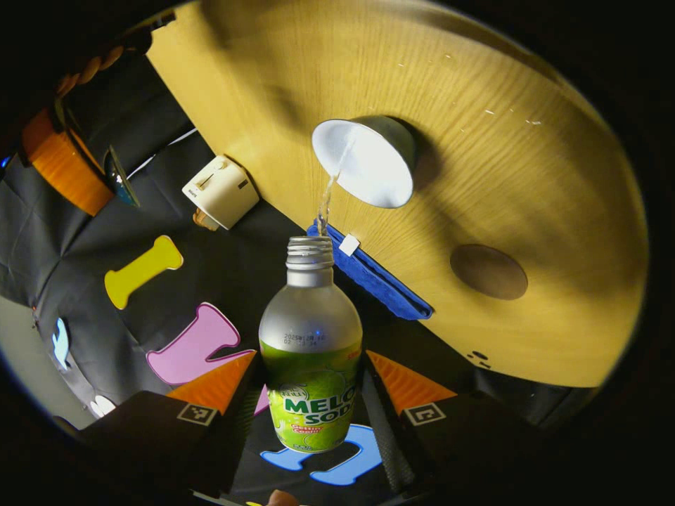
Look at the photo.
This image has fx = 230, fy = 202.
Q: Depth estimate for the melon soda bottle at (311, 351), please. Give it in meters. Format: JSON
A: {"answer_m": 0.096}
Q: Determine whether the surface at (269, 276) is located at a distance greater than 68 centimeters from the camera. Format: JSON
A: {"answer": false}
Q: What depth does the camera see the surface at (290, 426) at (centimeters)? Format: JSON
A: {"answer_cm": 9.5}
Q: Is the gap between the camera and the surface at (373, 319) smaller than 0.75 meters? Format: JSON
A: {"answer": true}
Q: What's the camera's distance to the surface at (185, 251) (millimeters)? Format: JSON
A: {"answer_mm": 443}
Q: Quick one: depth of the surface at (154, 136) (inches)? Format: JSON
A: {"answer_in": 15.6}
